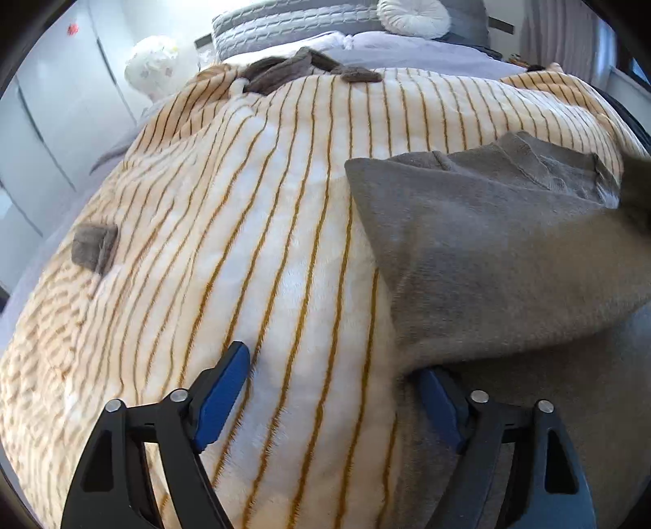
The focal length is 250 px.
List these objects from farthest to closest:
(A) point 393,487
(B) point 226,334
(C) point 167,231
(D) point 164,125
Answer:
(D) point 164,125
(C) point 167,231
(B) point 226,334
(A) point 393,487

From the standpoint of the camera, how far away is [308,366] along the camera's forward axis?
108mm

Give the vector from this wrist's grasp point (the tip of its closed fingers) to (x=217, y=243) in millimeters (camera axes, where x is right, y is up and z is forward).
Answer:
(-64, 55, 7)

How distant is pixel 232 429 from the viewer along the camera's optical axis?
9.3cm

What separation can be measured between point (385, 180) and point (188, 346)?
0.492 ft

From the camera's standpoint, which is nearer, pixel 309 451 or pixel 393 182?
pixel 309 451

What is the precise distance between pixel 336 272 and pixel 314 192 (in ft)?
0.208

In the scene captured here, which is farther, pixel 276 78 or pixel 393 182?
pixel 276 78

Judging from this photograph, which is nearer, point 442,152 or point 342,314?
point 342,314

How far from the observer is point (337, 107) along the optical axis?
0.202 metres

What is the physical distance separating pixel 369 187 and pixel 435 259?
0.217 ft

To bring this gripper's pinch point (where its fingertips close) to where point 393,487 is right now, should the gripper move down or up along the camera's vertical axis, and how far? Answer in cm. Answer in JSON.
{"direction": "down", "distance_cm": 5.9}

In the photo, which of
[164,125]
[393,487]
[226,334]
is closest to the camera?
[393,487]

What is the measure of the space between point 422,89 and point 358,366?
26.0 cm

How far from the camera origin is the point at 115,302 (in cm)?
13.2

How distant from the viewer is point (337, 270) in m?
0.129

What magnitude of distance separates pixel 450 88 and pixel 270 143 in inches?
7.87

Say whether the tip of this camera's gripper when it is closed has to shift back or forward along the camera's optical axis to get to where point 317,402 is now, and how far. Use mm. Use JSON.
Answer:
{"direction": "back", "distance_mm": 29}

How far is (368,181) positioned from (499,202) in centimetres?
8.7

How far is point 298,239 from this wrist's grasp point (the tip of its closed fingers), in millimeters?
59

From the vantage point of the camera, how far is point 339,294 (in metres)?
0.122

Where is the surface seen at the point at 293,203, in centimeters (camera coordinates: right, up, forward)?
(-2.2, 4.8, 15.5)

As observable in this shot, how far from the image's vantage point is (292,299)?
0.400 feet

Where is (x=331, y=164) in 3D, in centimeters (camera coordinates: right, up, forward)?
(0.3, 8.5, 17.5)

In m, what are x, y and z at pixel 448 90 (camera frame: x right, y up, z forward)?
(0.127, 0.197, 0.186)

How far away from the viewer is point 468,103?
177mm

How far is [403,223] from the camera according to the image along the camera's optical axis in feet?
0.424
